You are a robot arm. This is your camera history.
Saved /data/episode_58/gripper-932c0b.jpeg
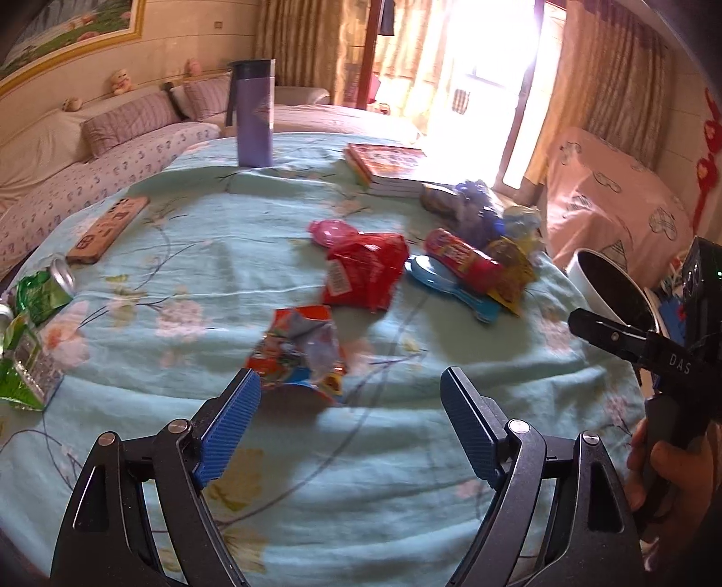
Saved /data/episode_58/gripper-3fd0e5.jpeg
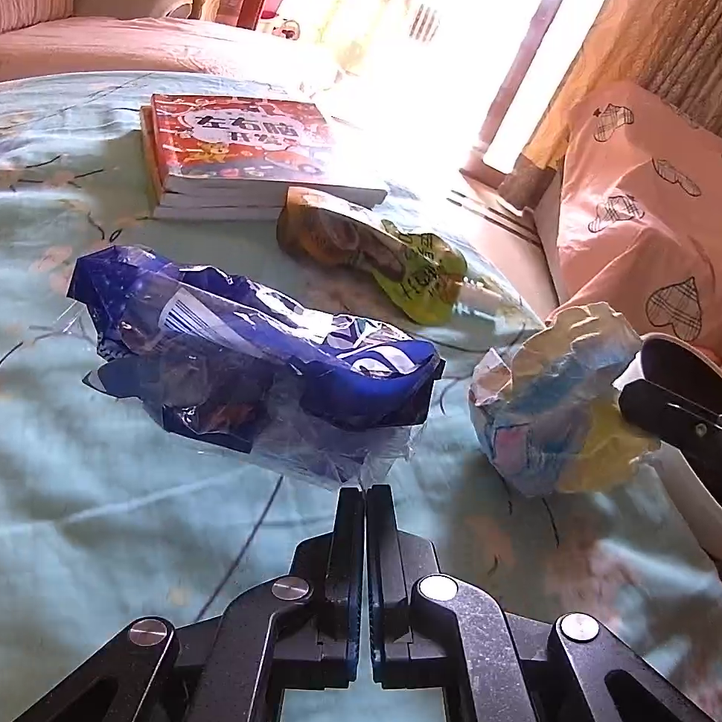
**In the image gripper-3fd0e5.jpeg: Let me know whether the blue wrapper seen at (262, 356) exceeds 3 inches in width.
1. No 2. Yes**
1

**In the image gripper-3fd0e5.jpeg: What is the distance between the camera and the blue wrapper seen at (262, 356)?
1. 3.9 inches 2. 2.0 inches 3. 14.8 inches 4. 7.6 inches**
1

